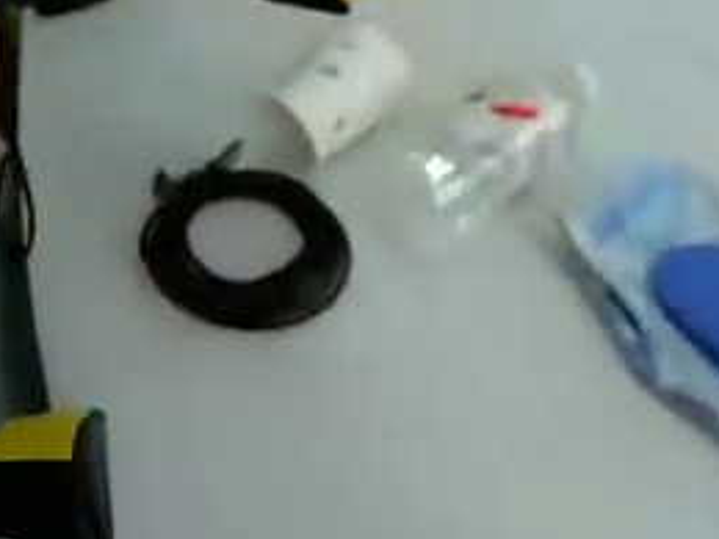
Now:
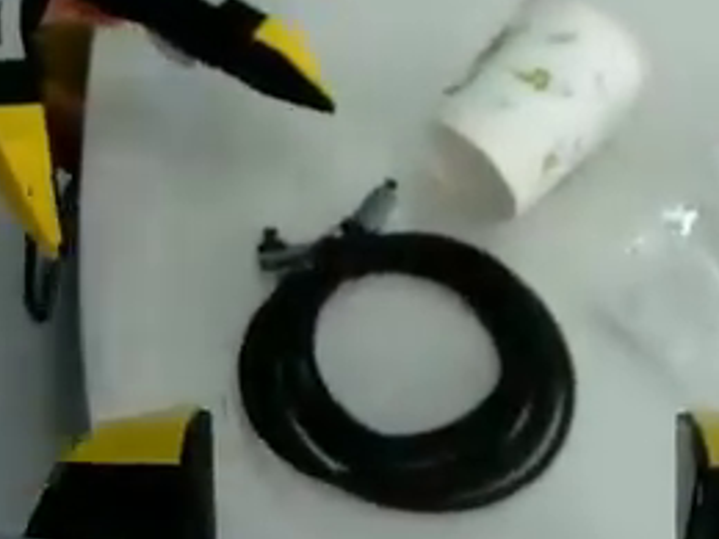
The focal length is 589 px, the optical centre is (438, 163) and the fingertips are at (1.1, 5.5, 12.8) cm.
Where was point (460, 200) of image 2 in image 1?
[284, 150]
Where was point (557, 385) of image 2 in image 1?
[340, 256]
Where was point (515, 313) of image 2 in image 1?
[315, 215]
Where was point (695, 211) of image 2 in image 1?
[428, 153]
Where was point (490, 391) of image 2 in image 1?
[296, 256]
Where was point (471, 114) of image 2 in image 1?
[291, 92]
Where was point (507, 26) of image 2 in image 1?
[320, 41]
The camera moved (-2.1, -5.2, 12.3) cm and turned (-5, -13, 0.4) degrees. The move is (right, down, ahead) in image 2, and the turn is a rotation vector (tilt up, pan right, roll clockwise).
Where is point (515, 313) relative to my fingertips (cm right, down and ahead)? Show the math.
Same point in image 1: (315, 215)
Lens distortion: small
Corrected for the turn = (315, 215) rotated by (5, 13, -0.4) degrees = (451, 163)
Parallax in y = 163 - 313 = -150 px
Pixels from centre = 163 - 163 = 0 px
Depth = (focal length * move down - pixels from centre * move ahead) / parallax = (589 * (-5.2) - 0 * 12.3) / (-150) = (-3062.8 - 0) / (-150) = -3062.8 / (-150) = 20.4 cm
Right of the camera ≈ 2.8 cm
Down from the camera ≈ 5.4 cm
From the fingertips = (right, down, depth) - fingertips = (2.8, 5.4, 20.4) - (1.1, 5.5, 12.8) = (1.7, -0.1, 7.6) cm
Between the fingers? no
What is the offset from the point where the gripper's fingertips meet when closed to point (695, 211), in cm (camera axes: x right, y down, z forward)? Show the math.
Same point in image 1: (428, 153)
Lens distortion: too large to triangulate
Estimated depth ≈ 18.6 cm
Right of the camera ≈ 8.7 cm
Down from the camera ≈ 1.6 cm
From the fingertips = (right, down, depth) - fingertips = (8.7, 1.6, 18.6) - (1.1, 5.5, 12.8) = (7.6, -3.9, 5.8) cm
Between the fingers? no
